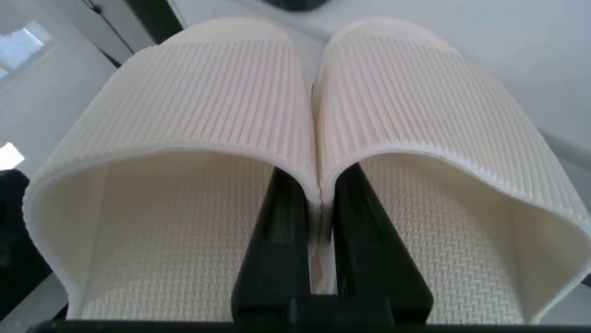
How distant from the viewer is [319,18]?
1.049ft
